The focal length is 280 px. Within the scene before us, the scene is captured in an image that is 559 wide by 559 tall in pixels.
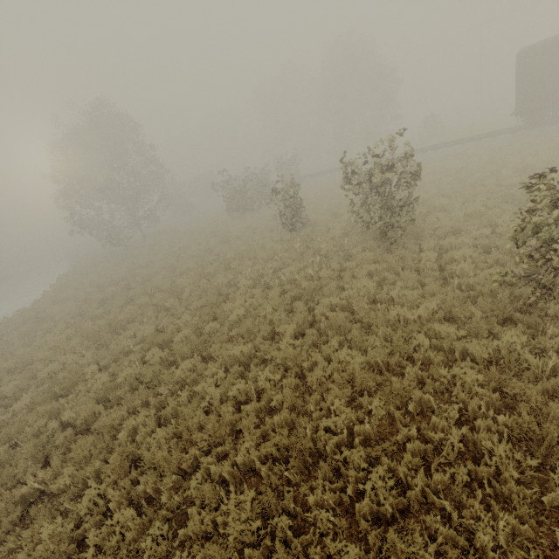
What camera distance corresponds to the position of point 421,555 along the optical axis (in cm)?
344

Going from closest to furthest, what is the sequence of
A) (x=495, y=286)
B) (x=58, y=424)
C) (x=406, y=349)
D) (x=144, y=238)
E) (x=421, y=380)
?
(x=421, y=380) < (x=406, y=349) < (x=495, y=286) < (x=58, y=424) < (x=144, y=238)

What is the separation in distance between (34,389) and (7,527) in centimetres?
596

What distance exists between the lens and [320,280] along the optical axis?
10.3 meters

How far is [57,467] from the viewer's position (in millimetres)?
6340

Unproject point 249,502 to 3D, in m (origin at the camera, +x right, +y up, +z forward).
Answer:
(-0.48, -3.55, 4.45)

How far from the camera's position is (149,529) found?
15.4ft

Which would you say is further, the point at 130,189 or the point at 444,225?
the point at 130,189

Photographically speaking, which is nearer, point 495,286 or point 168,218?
point 495,286

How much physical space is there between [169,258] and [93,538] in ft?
57.5

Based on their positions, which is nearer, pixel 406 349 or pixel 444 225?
pixel 406 349

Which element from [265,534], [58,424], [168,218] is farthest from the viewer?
[168,218]

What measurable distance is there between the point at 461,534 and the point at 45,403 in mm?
10387

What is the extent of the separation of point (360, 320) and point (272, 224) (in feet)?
44.0

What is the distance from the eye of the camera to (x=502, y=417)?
4.31m

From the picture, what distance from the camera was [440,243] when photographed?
9.55m

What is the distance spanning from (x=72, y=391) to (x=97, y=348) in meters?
2.86

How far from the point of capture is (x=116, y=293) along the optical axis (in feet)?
55.0

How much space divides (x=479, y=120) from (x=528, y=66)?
1756 centimetres
